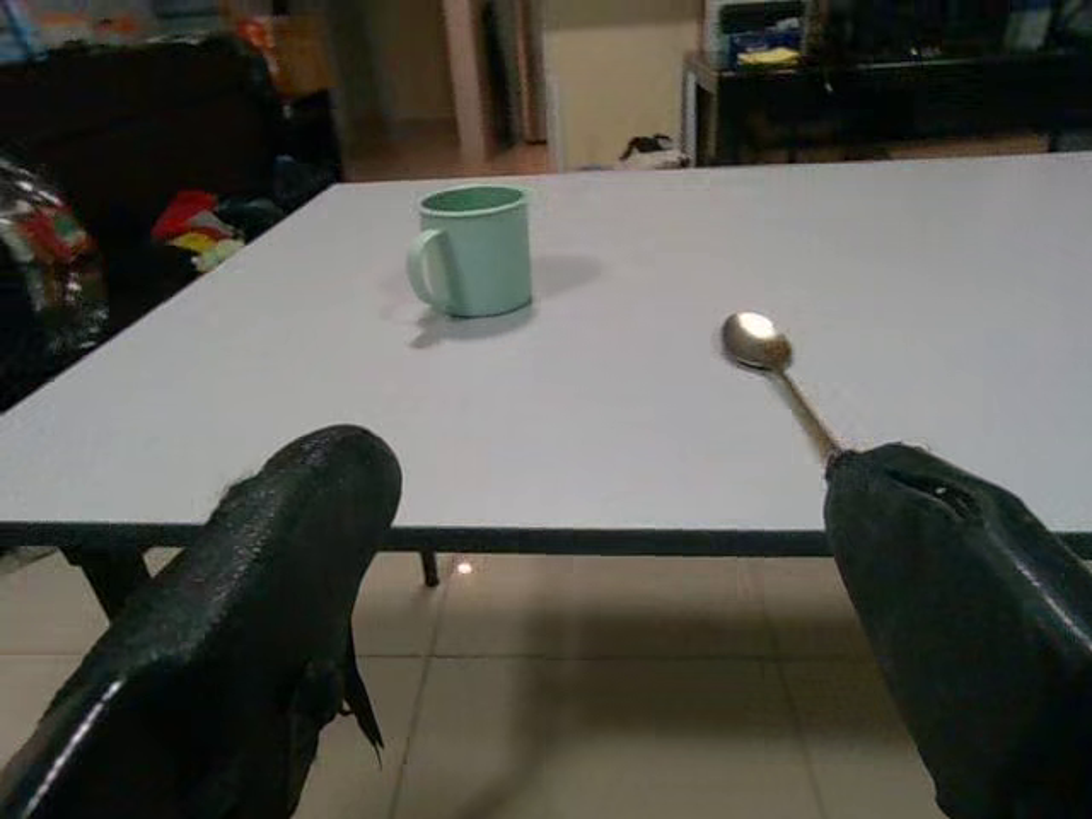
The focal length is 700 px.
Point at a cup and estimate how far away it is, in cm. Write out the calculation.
Pixel: (468, 265)
Edge pixels: (411, 253), (528, 248)
Size in the image = √((528 − 411)² + (253 − 248)²) = 117 px
True size ≈ 8.4 cm
Distance from the camera = focal length × true size ÷ size in the image = 700 × 8.4 ÷ 117 = 50.3 cm
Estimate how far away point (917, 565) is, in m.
0.078
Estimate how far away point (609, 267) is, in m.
0.576
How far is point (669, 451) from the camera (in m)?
0.355
